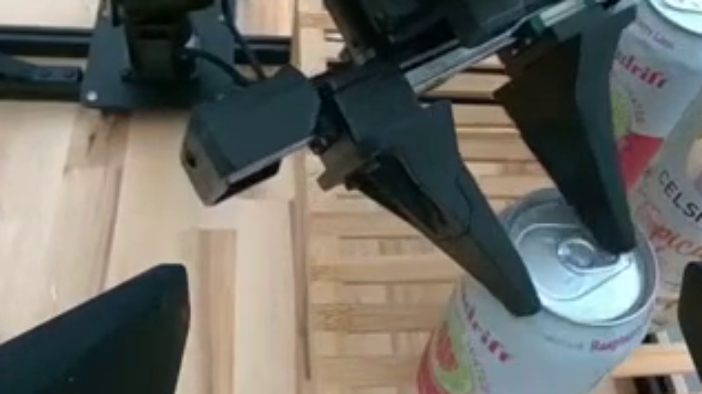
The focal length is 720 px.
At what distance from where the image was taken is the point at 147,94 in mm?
611

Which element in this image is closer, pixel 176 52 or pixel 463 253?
pixel 463 253

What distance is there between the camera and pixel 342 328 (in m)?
0.35

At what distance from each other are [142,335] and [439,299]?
11.16 inches

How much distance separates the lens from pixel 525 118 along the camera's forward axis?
25.4cm

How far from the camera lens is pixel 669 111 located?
35.2 centimetres

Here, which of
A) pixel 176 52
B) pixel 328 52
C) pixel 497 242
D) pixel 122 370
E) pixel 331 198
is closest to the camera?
pixel 122 370

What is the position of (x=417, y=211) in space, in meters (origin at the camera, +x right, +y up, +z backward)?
(0.020, -0.004, -0.221)

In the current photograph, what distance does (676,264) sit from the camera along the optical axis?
309mm

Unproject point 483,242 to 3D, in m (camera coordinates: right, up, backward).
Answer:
(0.039, -0.013, -0.212)

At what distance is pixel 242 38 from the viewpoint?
64.2 cm

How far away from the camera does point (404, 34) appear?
0.21 metres

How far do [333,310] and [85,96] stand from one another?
35.4 cm

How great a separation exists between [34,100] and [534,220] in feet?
1.68

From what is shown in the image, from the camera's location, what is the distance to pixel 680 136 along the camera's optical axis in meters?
0.29

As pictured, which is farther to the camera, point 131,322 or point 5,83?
point 5,83

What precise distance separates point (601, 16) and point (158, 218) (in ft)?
1.38
